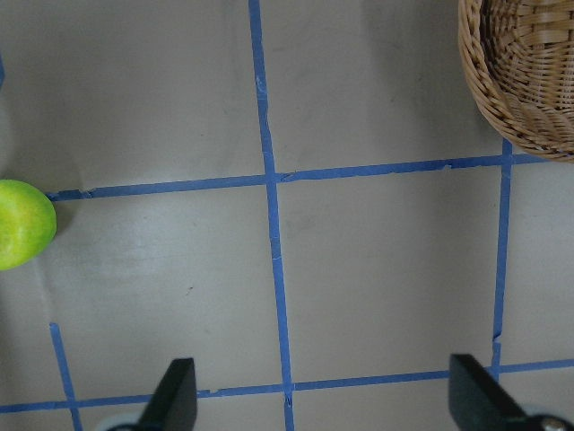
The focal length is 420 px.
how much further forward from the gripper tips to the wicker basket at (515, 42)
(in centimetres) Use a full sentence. Depth-wise, along the approach, the wicker basket at (515, 42) lies in front of the fingers by 24 centimetres.
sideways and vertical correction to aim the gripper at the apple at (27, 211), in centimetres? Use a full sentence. In the plane at right angles to the fingers, the tool must move to align with the apple at (27, 211) by 24 centimetres left and 4 centimetres up.
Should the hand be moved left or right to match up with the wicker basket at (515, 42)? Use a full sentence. With the gripper as reference, the wicker basket at (515, 42) sits to the right.
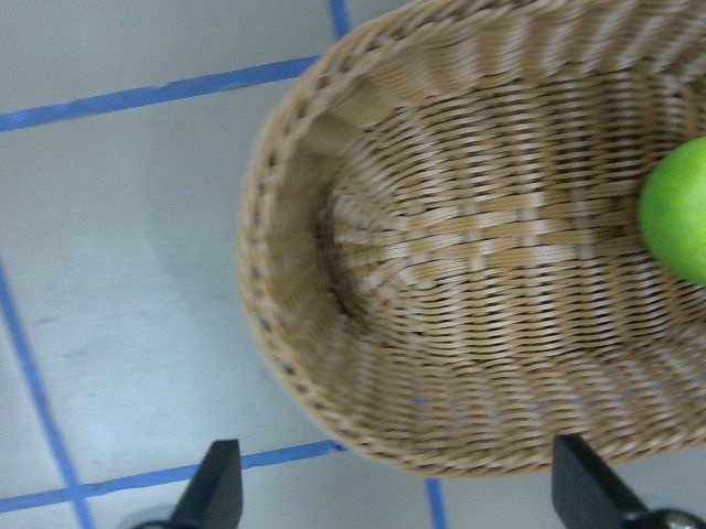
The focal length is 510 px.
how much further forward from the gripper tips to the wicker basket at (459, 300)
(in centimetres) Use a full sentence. Depth-wise, along the approach, the wicker basket at (459, 300) lies in front of the fingers by 15 centimetres.
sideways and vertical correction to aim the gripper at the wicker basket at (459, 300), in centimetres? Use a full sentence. In the plane at right angles to the fingers, the tool must move to align with the wicker basket at (459, 300) by 5 centimetres right and 2 centimetres up.
